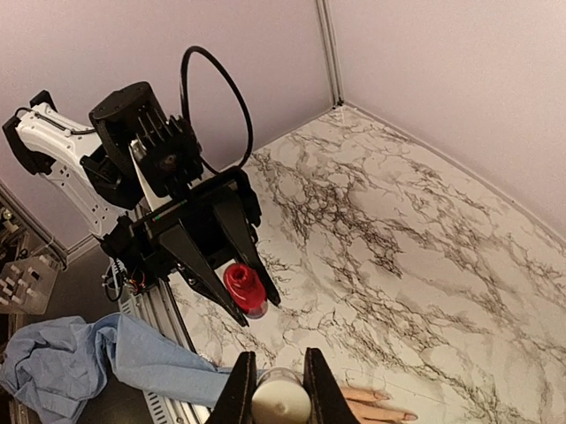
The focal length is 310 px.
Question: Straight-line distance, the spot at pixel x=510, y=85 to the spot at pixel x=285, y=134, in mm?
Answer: Around 635 mm, point to point.

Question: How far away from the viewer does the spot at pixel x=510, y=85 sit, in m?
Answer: That's 0.434 m.

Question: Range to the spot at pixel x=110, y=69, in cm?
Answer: Estimated at 59.9 cm.

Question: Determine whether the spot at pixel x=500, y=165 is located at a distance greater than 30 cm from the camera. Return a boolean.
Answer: true

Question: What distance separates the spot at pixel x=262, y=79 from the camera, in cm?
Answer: The depth is 83.8 cm.

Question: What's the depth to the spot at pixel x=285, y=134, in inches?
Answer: I'd say 35.6 in.

